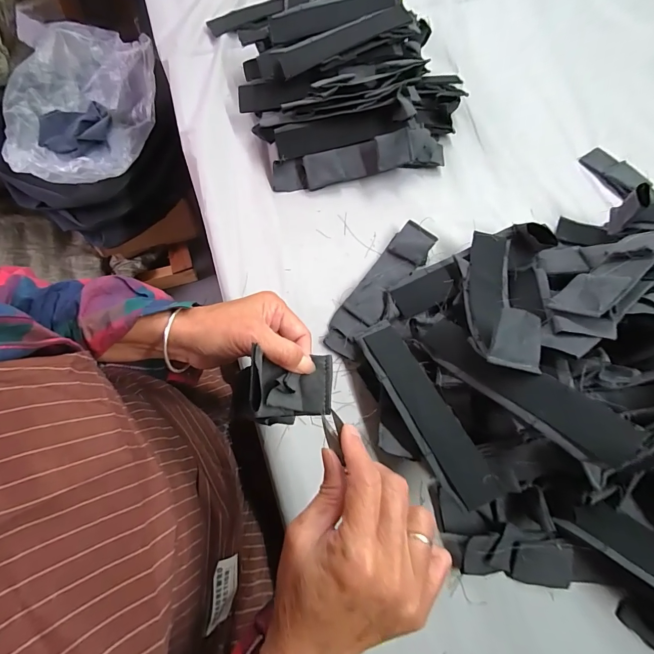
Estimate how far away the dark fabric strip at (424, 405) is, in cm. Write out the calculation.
Edges: (367, 332), (485, 504)
Actual span ≈ 21.3 cm
Span in the image = √((485 − 367)² + (504 − 332)²) = 209 px
Focal length ≈ 360 px
Distance from the camera = focal length × actual span ÷ span in the image = 360 × 21.3 ÷ 209 = 36.7 cm
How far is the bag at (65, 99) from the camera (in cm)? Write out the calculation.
Edges: (78, 23), (78, 184)
Actual span ≈ 37.9 cm
Span in the image = 184 − 23 = 161 px
Distance from the camera = focal length × actual span ÷ span in the image = 360 × 37.9 ÷ 161 = 84.7 cm
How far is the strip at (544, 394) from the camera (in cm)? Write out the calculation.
Edges: (432, 324), (633, 460)
Actual span ≈ 22.2 cm
Span in the image = √((633 − 432)² + (460 − 324)²) = 243 px
Distance from the camera = focal length × actual span ÷ span in the image = 360 × 22.2 ÷ 243 = 32.9 cm
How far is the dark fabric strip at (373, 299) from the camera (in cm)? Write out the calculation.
Edges: (421, 226), (336, 353)
Actual span ≈ 19.1 cm
Span in the image = √((421 − 336)² + (353 − 226)²) = 153 px
Distance from the camera = focal length × actual span ÷ span in the image = 360 × 19.1 ÷ 153 = 44.9 cm
